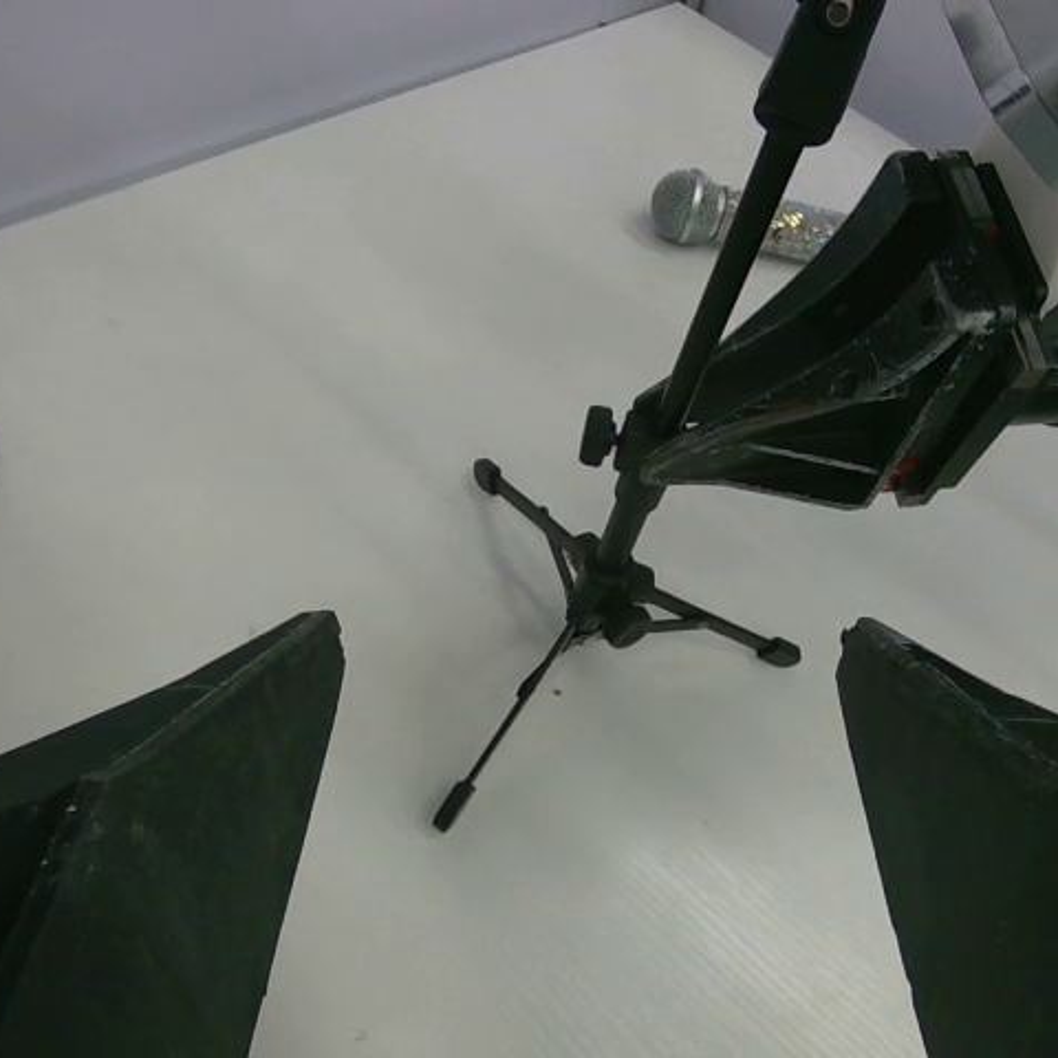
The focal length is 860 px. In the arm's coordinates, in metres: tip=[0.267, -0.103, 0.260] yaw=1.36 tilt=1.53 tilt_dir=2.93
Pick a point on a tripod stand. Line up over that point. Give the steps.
Tripod stand: at (803, 98)
Spot straight below the gripper: (491, 949)
Offset right in the picture ≈ 0.046 m
Offset up in the picture ≈ 0.126 m
Picture right, in the arm's axes = (cos(yaw), sin(yaw)) = (cos(1.36), sin(1.36)) = (0.209, 0.978)
Picture up, in the arm's axes = (-sin(yaw), cos(yaw)) = (-0.978, 0.209)
Move = offset right · picture right + offset up · picture up = 0.046 · (0.209, 0.978) + 0.126 · (-0.978, 0.209) = (-0.114, 0.071) m
Target = tip + move = (0.267, -0.103) + (-0.114, 0.071) = (0.153, -0.032) m
Distance to move = √((-0.114)² + 0.071²) = 0.134 m
Lined up before moving (within 0.02 m)? 0.134 ≥ 0.02, so no
